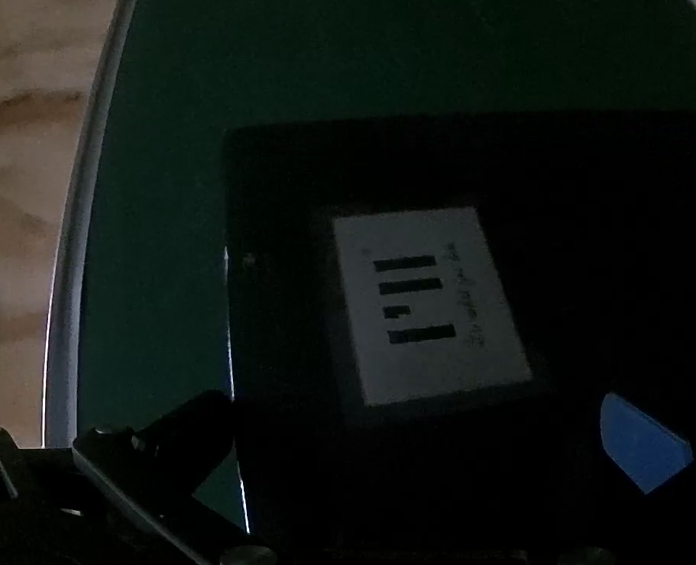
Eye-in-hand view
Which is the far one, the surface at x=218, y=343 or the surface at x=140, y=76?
The surface at x=140, y=76.
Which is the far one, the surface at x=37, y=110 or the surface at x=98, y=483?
The surface at x=37, y=110.
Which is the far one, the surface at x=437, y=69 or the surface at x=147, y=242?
The surface at x=437, y=69.
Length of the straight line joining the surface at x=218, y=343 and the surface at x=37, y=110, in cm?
24.2 centimeters.
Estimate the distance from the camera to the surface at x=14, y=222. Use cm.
30.1 centimeters.
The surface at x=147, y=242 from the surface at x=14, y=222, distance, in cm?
10.0 centimeters.
